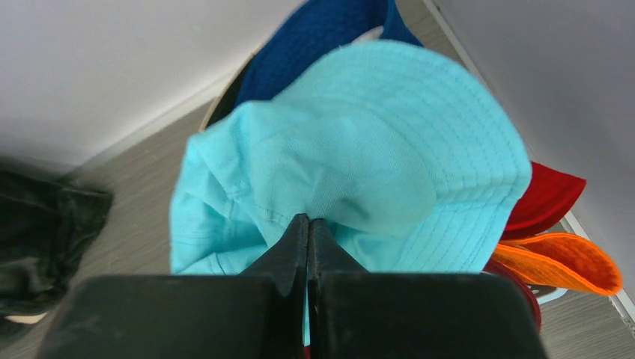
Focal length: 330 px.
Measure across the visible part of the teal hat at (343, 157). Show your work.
True span ≈ 18.9 cm
Opposite edges: (184, 158), (527, 156)
Span in the image = √((527 − 184)² + (158 − 156)²) = 343 px
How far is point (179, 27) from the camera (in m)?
0.37
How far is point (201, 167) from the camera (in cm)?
19.0
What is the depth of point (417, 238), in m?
0.16
